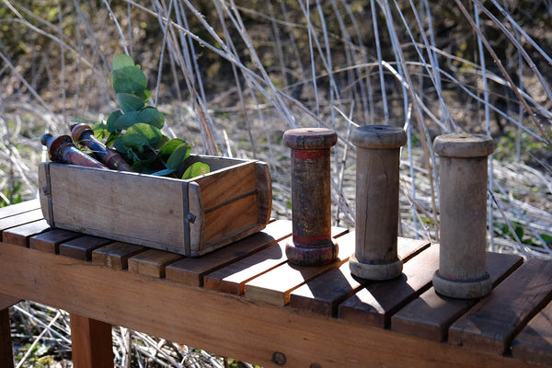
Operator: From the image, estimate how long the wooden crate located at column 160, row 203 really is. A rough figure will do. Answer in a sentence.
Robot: Based on the photo, the length of the wooden crate located at column 160, row 203 is estimated at 0.3m.
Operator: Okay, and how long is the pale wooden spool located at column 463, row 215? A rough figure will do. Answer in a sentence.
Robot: The real-world length of the pale wooden spool located at column 463, row 215 comes to approximately 0.2m.
